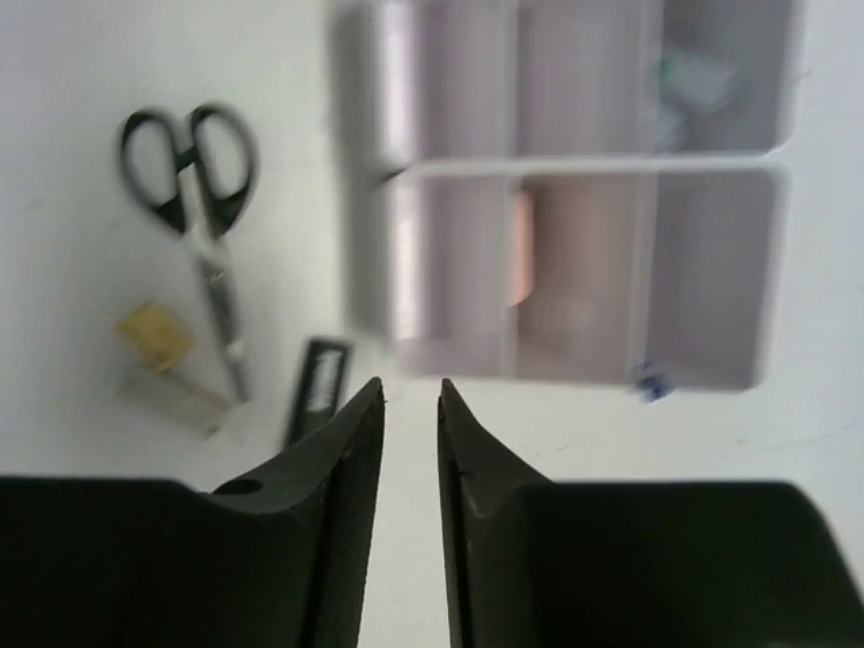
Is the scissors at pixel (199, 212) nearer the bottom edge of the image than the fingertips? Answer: no
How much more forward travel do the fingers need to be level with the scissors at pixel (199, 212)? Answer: 13.7 centimeters
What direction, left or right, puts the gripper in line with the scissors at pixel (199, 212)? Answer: left
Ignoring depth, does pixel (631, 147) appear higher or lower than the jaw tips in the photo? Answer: higher
